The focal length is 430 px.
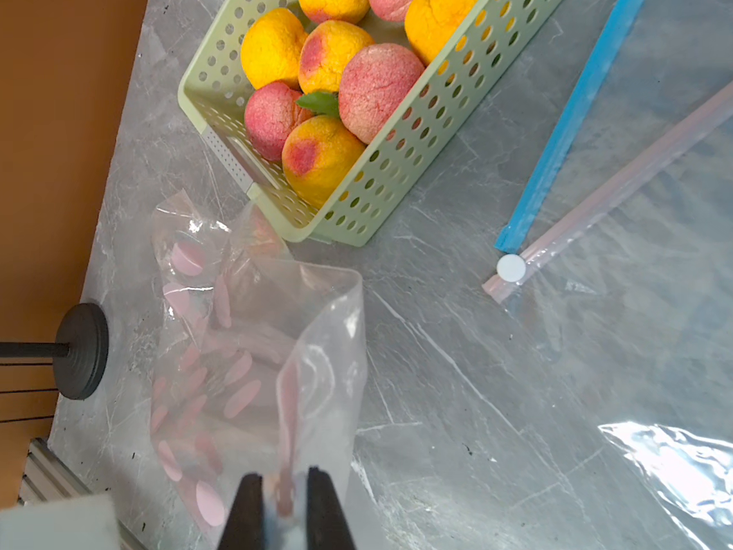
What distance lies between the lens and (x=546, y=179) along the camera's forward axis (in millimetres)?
288

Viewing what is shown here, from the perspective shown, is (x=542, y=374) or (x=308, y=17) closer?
(x=542, y=374)

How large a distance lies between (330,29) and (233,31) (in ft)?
0.350

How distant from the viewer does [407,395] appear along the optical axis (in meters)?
0.313

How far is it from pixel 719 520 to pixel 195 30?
23.17 inches

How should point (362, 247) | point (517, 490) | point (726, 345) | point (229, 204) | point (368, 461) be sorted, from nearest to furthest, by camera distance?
1. point (726, 345)
2. point (517, 490)
3. point (368, 461)
4. point (362, 247)
5. point (229, 204)

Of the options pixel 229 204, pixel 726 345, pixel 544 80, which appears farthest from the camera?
pixel 229 204

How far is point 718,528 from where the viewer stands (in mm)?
240

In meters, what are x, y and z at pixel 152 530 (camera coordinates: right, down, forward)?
(-0.215, 0.238, 0.412)

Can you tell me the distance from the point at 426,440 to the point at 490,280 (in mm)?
106

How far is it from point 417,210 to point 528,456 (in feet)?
0.522

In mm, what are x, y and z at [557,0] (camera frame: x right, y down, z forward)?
(117, -163, 292)

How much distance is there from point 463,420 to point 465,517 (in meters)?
0.053

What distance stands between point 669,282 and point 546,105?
0.388 feet

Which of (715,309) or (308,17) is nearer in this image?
(715,309)

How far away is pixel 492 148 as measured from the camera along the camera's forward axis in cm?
30.7

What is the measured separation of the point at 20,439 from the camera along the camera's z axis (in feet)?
1.741

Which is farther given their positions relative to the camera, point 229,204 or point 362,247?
point 229,204

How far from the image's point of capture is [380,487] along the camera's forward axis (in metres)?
0.314

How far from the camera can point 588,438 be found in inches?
10.46

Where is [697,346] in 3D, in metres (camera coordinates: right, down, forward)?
(0.159, 0.032, 0.250)

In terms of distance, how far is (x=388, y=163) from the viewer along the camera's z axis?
0.283 metres

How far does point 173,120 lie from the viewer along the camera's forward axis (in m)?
0.486
